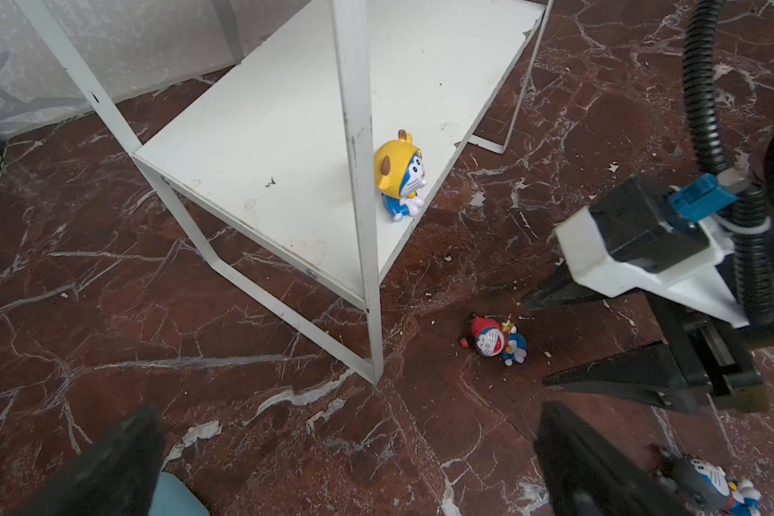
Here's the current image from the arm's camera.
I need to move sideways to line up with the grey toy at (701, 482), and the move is 23.3 cm to the right.
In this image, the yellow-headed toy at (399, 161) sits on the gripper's right.
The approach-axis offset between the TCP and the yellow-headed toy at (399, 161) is 12.4 cm.
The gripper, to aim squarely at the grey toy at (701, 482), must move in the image down.
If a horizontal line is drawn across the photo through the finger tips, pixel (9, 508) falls below it.
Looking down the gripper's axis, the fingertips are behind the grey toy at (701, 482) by 8.6 cm.
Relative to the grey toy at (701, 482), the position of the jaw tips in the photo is higher.
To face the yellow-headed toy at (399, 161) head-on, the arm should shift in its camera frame up.
